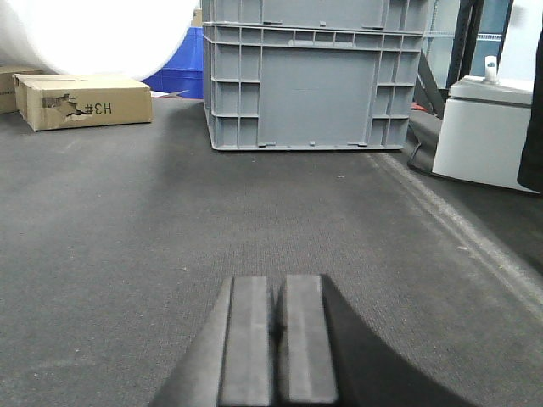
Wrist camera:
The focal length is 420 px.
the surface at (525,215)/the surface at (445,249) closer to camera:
the surface at (445,249)
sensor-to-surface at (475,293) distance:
40.5 cm
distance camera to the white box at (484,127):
65.4 cm
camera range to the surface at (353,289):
40.1 cm
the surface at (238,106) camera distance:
77.0 cm
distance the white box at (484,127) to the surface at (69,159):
68.0 cm
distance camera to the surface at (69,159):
72.2 cm
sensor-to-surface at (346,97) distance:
79.9 cm
